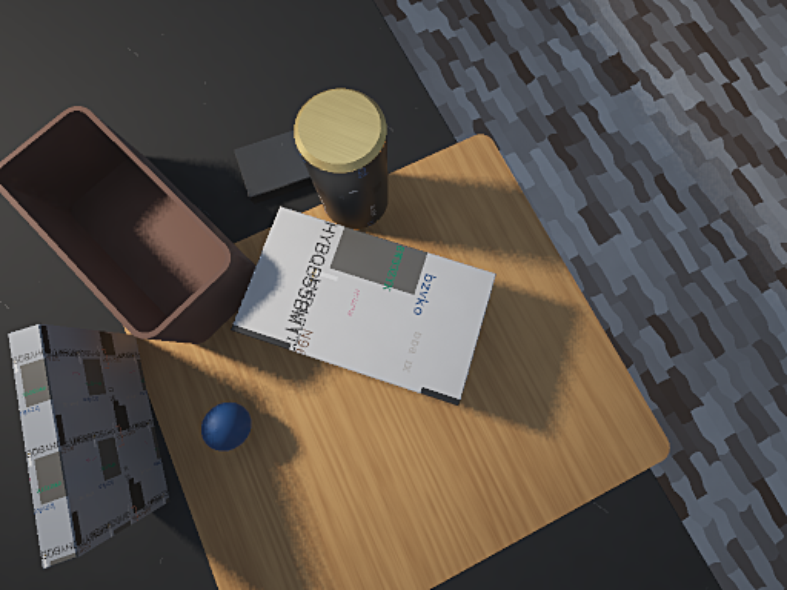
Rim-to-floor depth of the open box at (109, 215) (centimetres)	7
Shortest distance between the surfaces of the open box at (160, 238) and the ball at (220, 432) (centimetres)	6
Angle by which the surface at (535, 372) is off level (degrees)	0
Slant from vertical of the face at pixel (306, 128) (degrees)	88
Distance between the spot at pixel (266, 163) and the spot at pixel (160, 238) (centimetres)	13
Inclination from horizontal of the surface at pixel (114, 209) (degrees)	0
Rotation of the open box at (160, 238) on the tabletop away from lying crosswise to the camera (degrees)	44
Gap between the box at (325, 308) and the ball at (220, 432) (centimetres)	6
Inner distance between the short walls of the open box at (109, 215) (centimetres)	19
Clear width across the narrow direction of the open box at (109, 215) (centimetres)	9
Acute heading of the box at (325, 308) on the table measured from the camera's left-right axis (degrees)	18
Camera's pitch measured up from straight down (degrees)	10
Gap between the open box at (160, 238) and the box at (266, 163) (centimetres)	4
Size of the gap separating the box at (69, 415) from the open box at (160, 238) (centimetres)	3
